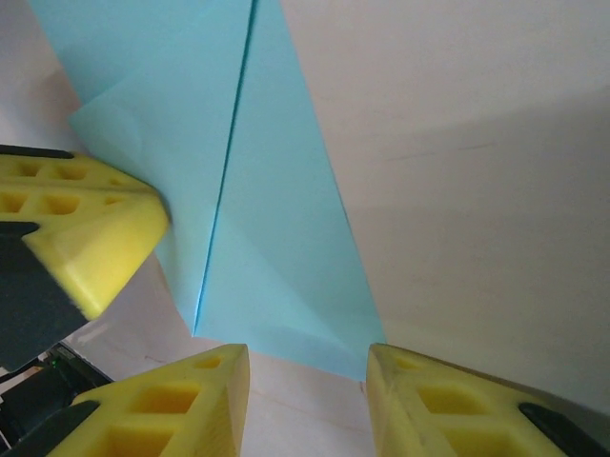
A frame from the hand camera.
Where does the paper at x=259, y=257 sit relative to the end effector, in its frame, along all three axes? Roughly is fine. Answer in a sentence. Relative to the jaws and in their own frame, the paper at x=259, y=257 is 1 cm left, 2 cm up and 2 cm forward.
